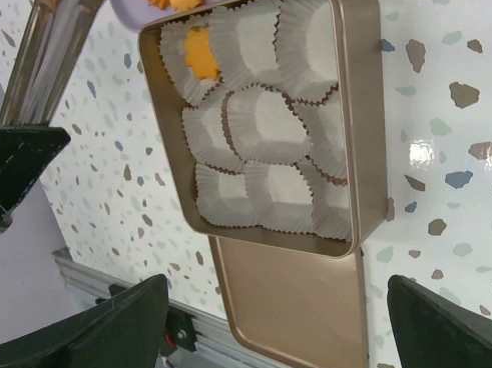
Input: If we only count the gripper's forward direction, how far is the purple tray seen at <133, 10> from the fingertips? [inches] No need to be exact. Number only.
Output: 13
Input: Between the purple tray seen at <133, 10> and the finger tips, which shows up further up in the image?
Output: the purple tray seen at <133, 10>
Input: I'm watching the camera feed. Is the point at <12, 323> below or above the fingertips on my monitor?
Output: below
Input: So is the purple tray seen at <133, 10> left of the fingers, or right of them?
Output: left
